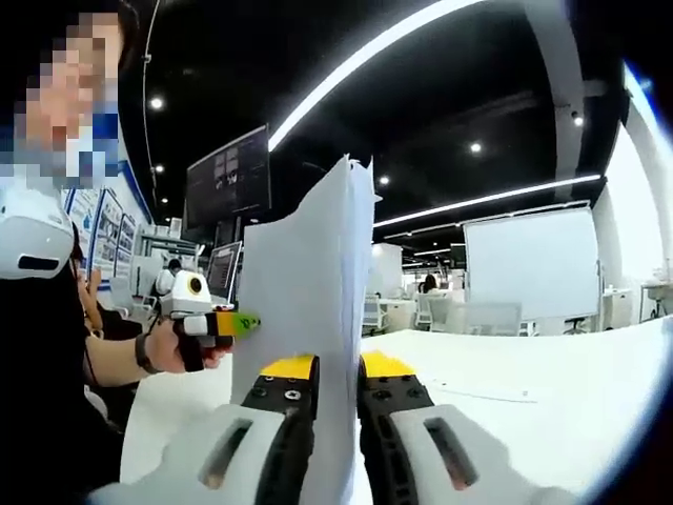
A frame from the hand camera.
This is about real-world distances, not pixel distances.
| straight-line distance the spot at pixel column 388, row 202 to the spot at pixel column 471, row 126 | 7.8ft |
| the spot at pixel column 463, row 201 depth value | 12.1ft |
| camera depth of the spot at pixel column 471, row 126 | 6.9ft |
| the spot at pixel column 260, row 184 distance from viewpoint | 2.5ft |
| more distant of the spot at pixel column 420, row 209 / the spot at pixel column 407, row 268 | The spot at pixel column 407, row 268 |
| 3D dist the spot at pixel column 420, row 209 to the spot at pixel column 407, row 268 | 6.5ft |
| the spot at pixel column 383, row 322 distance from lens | 11.1ft |
